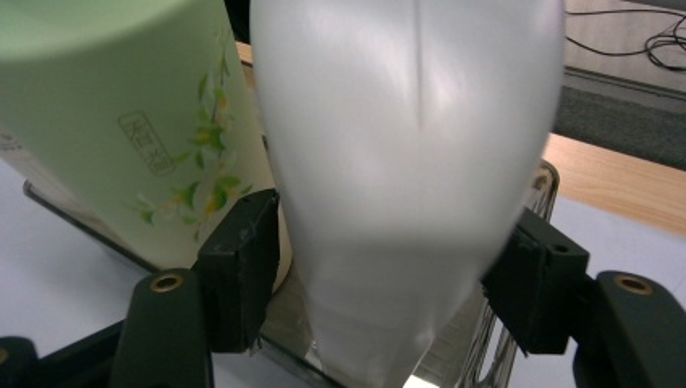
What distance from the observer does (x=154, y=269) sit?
167 millimetres

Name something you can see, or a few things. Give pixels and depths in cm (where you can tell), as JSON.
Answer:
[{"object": "white bottle", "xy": [405, 162]}, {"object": "green bottle", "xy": [122, 104], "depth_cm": 9.4}]

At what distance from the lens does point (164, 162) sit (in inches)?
4.44

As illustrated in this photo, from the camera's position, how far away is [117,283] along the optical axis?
0.791 ft

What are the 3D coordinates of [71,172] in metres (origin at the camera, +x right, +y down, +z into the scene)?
(-0.086, -0.007, 0.111)

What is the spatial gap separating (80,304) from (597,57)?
1.78 meters

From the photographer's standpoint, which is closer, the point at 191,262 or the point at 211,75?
the point at 211,75

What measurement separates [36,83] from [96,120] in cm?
1.4

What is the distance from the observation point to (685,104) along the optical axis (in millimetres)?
1223

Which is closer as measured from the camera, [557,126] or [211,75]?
[211,75]

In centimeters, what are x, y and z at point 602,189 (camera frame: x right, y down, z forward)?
(22.0, -0.3, 29.5)

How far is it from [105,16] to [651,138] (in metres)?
1.51

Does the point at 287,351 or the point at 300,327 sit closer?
the point at 287,351

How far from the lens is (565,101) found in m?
1.26

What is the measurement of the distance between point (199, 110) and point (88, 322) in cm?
19.9

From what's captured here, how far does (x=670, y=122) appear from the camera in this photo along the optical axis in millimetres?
1181

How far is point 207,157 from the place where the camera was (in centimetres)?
12.2

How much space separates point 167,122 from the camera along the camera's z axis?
105mm
